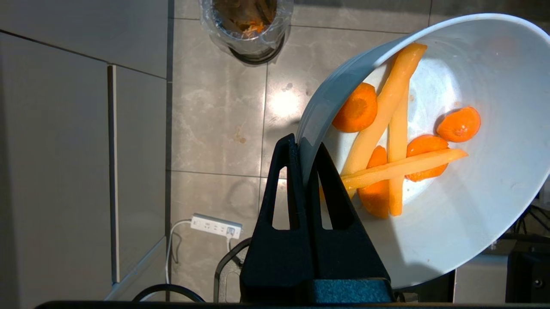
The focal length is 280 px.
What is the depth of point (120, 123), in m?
0.729
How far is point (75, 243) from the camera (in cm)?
59.9
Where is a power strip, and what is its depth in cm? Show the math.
Position in the image: (205, 223)
Edge pixels: (191, 220), (241, 232)
Size in pixels = sqrt((241 - 191)**2 + (232 - 220)**2) = 51 px
True size ~ 21.3 cm
Depth = focal length * true size / size in pixels = 280 * 21.3 / 51 = 116.9 cm
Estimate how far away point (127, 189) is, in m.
0.785
